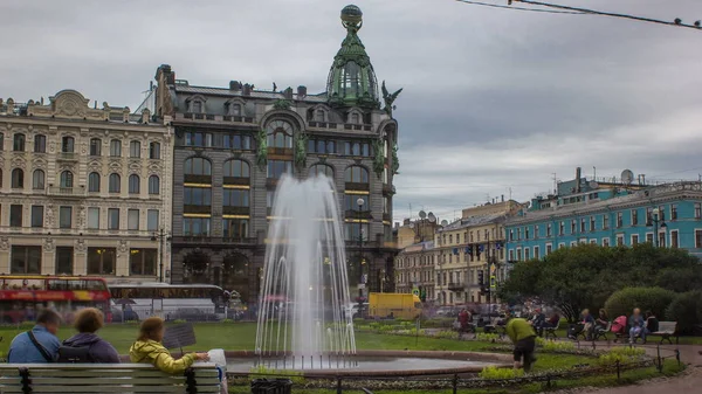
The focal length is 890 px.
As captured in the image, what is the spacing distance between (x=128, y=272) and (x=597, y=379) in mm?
63149

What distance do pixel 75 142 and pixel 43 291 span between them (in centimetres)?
2251

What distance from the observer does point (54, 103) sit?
3017 inches

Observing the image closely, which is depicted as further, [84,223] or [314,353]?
[84,223]

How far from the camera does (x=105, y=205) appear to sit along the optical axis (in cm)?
7775

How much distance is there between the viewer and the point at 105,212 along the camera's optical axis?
77688 mm

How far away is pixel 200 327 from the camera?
151 feet

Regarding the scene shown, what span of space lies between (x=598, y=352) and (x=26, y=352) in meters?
19.5

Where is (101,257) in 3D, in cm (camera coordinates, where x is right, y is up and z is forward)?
(-2172, -529, 7700)

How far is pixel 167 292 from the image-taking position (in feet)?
217

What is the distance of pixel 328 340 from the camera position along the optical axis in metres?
34.6

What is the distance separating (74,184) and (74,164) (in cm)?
172

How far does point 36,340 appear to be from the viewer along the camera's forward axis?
32.7ft

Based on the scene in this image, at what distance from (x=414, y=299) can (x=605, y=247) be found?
58.7ft

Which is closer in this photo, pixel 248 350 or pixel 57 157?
pixel 248 350

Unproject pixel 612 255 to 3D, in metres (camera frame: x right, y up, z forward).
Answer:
(15.35, -3.43, 51.97)

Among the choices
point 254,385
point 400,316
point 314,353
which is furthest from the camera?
point 400,316

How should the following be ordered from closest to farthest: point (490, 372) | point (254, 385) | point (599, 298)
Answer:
point (254, 385) < point (490, 372) < point (599, 298)

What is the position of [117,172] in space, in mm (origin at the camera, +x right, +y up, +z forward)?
(-20676, 2176, 78438)

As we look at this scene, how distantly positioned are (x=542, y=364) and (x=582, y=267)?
28.0m

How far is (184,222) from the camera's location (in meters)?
79.8

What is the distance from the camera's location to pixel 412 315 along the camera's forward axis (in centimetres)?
6381

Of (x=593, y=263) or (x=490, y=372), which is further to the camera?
(x=593, y=263)
